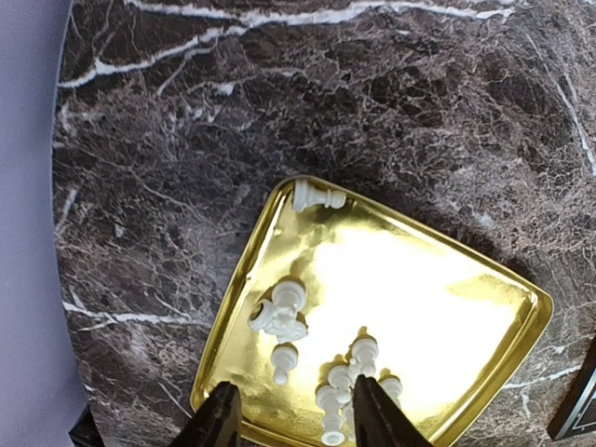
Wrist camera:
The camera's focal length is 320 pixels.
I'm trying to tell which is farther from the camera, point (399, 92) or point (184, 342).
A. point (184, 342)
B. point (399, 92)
A
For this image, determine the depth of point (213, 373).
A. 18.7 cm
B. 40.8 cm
A
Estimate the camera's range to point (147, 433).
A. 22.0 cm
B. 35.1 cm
A
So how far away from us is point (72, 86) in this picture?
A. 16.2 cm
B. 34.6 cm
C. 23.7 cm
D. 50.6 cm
A
